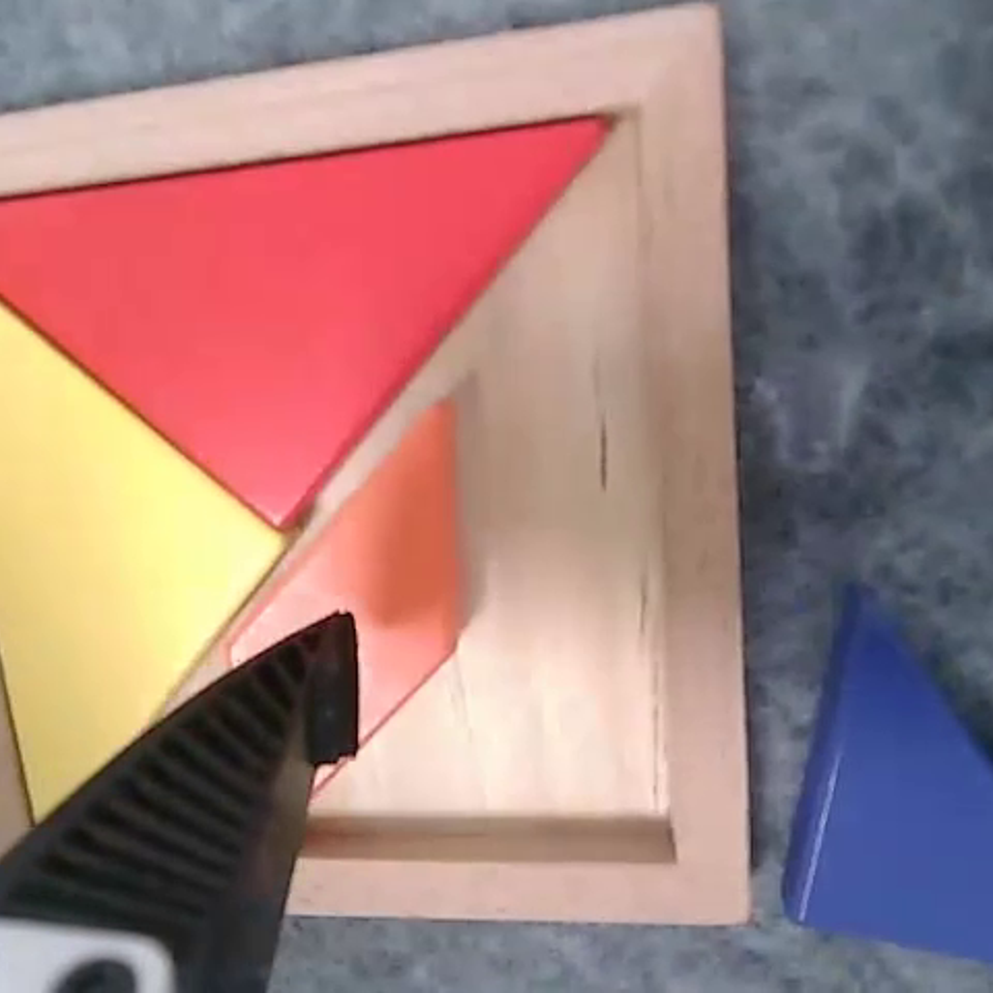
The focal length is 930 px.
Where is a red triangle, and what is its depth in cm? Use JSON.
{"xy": [263, 290], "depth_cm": 13.3}
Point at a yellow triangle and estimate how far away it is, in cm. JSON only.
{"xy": [85, 561], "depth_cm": 14.8}
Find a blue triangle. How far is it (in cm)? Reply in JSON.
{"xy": [913, 830], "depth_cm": 12.7}
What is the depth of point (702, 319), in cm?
12.0
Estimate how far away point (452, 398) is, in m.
0.135
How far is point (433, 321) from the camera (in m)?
0.129
